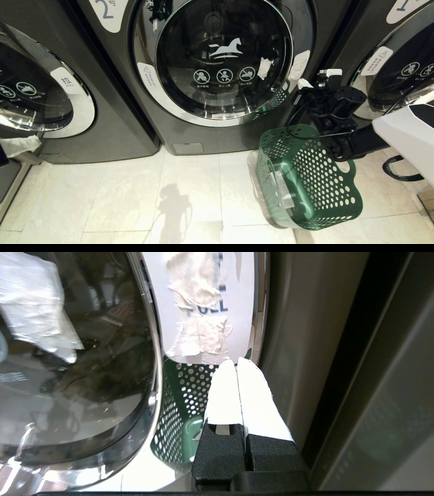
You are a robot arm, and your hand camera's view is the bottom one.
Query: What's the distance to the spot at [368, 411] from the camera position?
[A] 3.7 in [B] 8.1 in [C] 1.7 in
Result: B
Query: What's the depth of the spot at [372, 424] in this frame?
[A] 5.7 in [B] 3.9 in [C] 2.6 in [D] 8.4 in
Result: D
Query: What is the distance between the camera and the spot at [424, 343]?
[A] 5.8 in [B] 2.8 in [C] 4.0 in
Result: A
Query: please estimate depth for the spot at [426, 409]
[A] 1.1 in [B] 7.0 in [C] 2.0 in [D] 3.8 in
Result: B
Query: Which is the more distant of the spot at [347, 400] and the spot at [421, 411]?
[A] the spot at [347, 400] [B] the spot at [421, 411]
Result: A
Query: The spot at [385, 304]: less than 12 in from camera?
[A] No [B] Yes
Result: B
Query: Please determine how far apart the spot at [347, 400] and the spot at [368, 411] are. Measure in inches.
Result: 0.8 in.
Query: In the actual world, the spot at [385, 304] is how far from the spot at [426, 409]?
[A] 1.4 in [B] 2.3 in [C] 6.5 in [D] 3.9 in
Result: D
